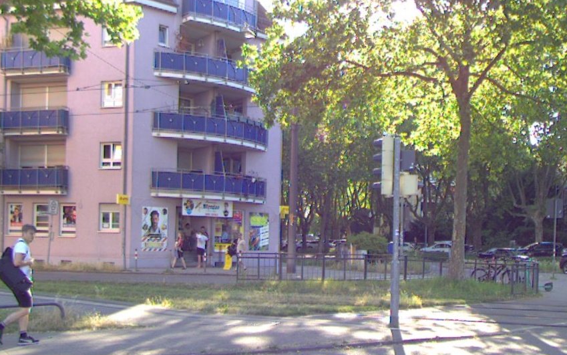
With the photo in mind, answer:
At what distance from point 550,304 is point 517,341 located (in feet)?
20.9

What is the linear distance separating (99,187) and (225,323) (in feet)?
69.2

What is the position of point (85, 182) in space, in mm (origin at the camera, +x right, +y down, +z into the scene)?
(-9313, 256, 31517)

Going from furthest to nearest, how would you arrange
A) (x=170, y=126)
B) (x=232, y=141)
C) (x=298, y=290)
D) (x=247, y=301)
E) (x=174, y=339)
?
(x=232, y=141)
(x=170, y=126)
(x=298, y=290)
(x=247, y=301)
(x=174, y=339)

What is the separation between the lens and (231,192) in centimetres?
3350

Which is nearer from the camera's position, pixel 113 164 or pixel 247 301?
pixel 247 301

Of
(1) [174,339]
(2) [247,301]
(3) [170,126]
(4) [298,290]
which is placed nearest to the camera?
(1) [174,339]

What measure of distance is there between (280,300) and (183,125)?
18.6 meters

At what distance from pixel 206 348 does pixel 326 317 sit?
4.28 meters

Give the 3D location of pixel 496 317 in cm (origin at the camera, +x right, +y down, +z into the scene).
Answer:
(426, 269, 1282)

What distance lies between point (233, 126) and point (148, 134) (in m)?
4.35

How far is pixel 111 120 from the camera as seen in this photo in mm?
31336

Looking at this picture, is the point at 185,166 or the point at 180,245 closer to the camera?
the point at 180,245

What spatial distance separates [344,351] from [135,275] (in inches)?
564

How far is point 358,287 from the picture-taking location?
1936cm

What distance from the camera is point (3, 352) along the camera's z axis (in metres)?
8.48

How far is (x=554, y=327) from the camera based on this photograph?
38.3ft

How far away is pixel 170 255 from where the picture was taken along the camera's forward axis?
32.1 meters

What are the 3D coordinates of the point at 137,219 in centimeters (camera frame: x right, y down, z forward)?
(-681, 193, 3105)

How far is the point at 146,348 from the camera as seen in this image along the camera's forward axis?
8.82 metres

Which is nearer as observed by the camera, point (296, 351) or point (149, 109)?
point (296, 351)

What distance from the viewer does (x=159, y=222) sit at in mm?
31744

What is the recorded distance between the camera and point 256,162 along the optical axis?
118 ft
